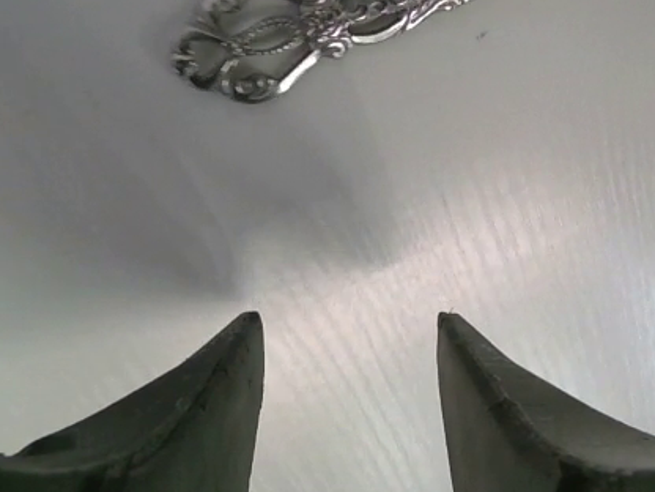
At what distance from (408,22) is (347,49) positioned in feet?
0.051

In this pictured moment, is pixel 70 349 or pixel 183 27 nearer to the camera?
pixel 183 27

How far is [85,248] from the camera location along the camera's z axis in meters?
0.146

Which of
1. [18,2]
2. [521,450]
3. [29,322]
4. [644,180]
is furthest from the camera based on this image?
[644,180]

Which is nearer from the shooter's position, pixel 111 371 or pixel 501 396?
pixel 501 396

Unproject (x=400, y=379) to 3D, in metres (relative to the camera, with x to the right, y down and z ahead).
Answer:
(0.022, 0.039, 0.180)

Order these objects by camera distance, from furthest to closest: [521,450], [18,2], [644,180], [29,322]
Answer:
1. [644,180]
2. [29,322]
3. [18,2]
4. [521,450]

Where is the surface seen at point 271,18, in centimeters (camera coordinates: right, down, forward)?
(-1.2, -5.0, 13.5)

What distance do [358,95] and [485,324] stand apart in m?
0.078

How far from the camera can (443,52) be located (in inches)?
5.72

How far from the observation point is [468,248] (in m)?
0.168

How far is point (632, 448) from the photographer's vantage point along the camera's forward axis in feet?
0.223

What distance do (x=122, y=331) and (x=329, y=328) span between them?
0.176 feet

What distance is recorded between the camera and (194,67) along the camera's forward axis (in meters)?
0.135

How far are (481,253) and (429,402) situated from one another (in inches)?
1.98

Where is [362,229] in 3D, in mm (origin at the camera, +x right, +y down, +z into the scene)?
(9, -4, 159)

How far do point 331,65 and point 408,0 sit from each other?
0.023 m

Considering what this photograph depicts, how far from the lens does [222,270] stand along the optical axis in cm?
15.5

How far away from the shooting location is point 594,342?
0.191 metres

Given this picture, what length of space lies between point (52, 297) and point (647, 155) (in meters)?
0.162

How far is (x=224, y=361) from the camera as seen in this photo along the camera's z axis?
11.1cm

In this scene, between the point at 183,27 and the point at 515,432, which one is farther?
the point at 183,27

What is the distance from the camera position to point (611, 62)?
0.155 metres
